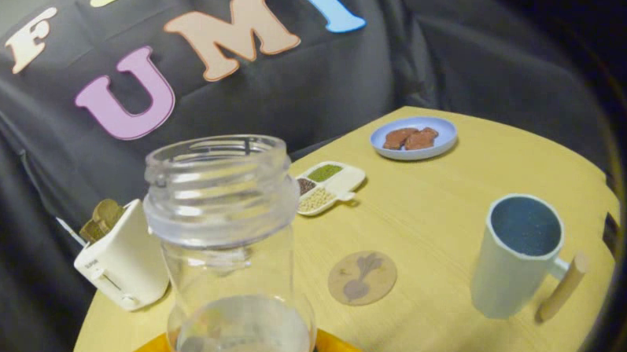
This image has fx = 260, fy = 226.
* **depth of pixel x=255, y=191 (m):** 0.07
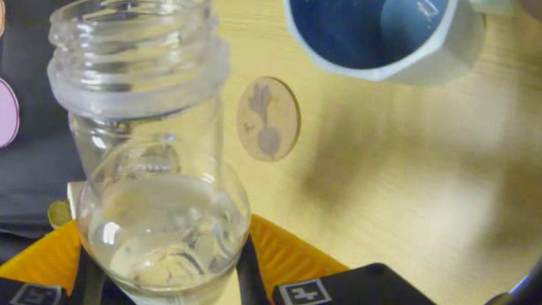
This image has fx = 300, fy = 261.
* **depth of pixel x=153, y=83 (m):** 0.06
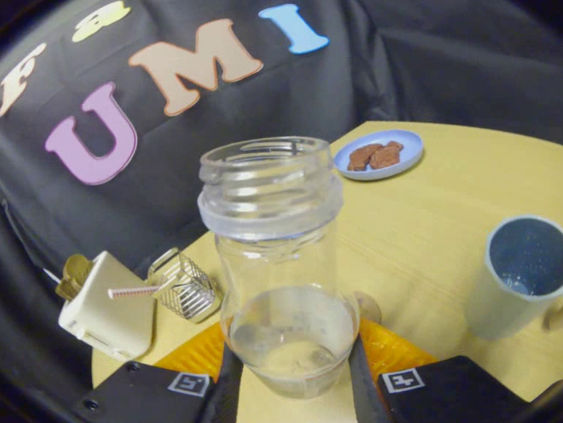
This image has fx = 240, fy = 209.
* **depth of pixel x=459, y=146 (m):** 0.40
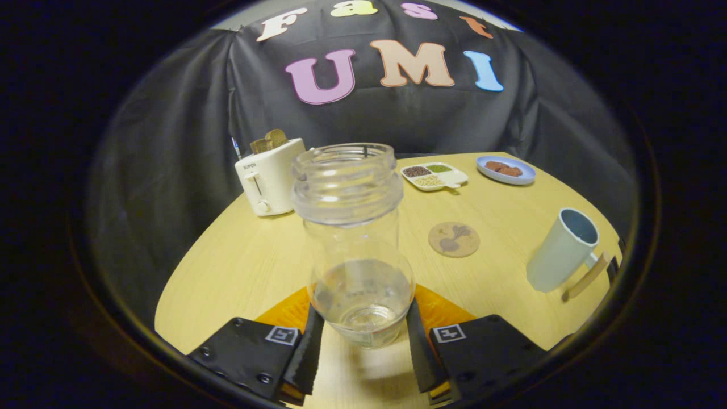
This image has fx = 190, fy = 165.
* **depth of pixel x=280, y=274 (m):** 0.22
